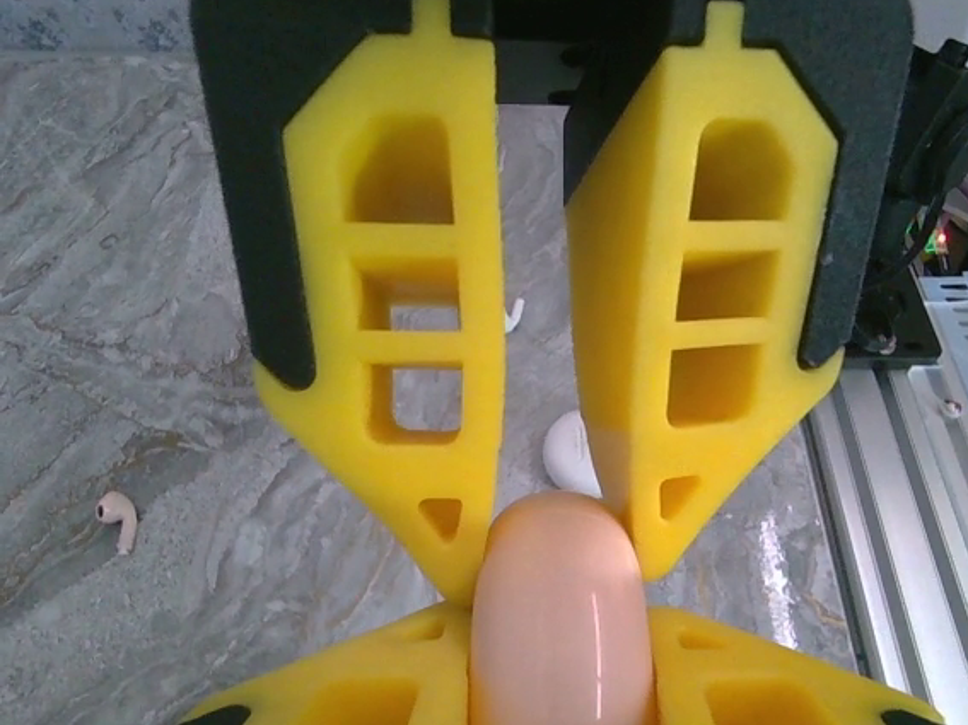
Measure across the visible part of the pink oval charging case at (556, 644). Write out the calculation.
True size ≈ 1.8 cm
Edges: (470, 644), (649, 644)
Size in pixels = 649 - 470 = 179 px
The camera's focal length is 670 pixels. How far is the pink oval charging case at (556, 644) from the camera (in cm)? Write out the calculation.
Depth = focal length · true size / size in pixels = 670 · 1.8 / 179 = 6.7 cm
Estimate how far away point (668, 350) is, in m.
0.075
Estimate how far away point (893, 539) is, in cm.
33.0
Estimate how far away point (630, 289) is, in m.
0.075
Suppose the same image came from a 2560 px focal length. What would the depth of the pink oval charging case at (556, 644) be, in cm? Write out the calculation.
Depth = focal length · true size / size in pixels = 2560 · 1.8 / 179 = 25.7 cm
